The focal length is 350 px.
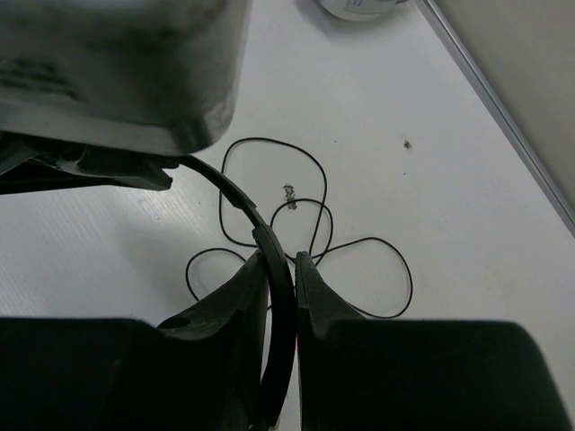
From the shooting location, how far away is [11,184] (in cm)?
13.5

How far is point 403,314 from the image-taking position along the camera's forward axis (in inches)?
15.69

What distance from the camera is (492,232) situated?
45.0cm

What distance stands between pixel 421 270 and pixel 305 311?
14.35 inches

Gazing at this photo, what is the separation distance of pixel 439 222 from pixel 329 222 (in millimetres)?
145

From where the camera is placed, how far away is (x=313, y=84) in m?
0.417

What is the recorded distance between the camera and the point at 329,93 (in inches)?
16.58

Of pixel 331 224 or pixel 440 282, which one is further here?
pixel 440 282

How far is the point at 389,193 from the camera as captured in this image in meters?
0.420

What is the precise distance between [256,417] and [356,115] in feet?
1.246

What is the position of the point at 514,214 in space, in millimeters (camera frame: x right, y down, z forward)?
(291, 2, 465)

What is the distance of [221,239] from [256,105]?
0.154 meters

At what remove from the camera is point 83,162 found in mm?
109

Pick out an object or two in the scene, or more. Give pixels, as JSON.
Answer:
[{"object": "thin black cord", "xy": [270, 138]}, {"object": "headband", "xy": [230, 192]}]

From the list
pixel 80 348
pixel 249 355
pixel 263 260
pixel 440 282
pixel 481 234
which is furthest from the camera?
pixel 481 234

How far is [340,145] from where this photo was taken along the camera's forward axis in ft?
1.356

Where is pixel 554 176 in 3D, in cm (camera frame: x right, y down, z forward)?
(37.6, -5.3, 50.5)

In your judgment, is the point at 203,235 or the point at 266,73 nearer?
the point at 203,235
